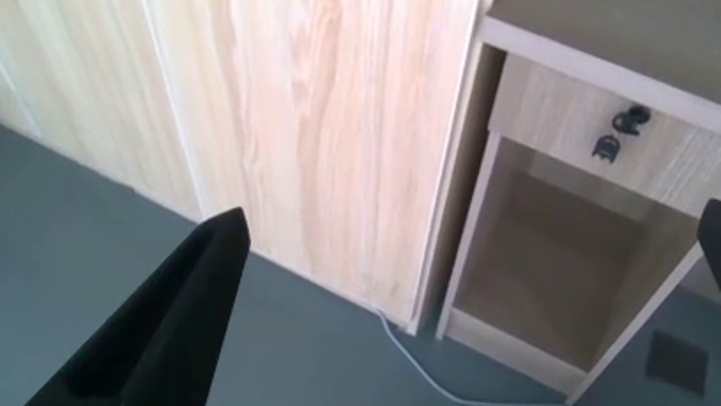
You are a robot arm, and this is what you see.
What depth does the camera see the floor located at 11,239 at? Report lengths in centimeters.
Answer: 116.0 cm
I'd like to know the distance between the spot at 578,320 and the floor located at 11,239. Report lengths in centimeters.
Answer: 105.6 cm
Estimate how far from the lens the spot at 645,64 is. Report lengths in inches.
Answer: 21.9 in
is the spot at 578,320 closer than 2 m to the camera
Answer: yes
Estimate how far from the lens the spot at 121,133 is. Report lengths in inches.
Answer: 41.7 in
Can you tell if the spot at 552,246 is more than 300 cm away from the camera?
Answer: no
